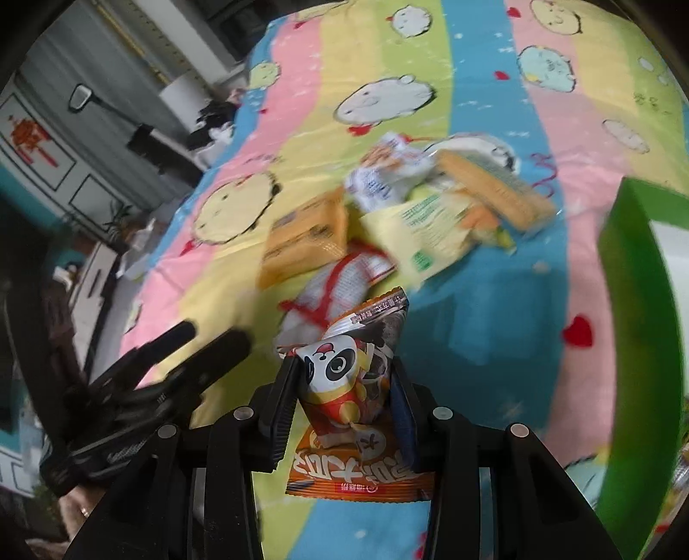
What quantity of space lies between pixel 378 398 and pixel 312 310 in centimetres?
11.2

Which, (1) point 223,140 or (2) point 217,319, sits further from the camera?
(1) point 223,140

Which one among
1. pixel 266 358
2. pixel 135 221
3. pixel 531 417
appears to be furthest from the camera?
pixel 135 221

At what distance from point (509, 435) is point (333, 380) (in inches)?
2.61

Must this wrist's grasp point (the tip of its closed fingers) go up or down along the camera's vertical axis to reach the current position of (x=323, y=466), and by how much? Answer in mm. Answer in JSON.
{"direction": "down", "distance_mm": 35}

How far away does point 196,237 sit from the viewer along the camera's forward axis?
333 mm

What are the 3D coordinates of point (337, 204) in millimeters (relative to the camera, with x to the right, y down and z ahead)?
(-4, -75, 211)

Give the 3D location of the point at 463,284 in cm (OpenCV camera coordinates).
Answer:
(8.5, -0.8, 17.3)

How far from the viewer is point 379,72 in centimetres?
35.0

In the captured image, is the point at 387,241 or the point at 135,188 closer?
the point at 387,241

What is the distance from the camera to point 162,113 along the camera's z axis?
907mm

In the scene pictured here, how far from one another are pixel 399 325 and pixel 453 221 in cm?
8.8

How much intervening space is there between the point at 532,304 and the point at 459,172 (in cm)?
11.4

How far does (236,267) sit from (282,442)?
0.235 m

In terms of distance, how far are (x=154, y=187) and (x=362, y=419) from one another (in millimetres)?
2213

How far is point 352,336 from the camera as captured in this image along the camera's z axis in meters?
0.111

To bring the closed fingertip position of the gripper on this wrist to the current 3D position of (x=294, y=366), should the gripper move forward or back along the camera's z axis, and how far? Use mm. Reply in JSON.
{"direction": "back", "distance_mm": 27}

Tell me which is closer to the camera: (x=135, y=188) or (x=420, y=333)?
(x=420, y=333)

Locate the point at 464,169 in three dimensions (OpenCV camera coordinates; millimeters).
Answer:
(95, -98, 175)

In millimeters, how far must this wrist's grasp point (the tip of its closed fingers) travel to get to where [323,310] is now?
71

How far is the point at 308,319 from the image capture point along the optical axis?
205mm

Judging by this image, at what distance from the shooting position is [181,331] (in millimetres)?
198

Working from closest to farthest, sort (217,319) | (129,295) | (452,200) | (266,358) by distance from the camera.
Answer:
(452,200) → (266,358) → (217,319) → (129,295)

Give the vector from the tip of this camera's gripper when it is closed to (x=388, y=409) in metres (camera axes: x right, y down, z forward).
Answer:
(0.018, 0.011, -0.028)

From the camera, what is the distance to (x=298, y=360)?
0.107 metres

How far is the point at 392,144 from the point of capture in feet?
0.660

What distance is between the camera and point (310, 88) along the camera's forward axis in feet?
1.321
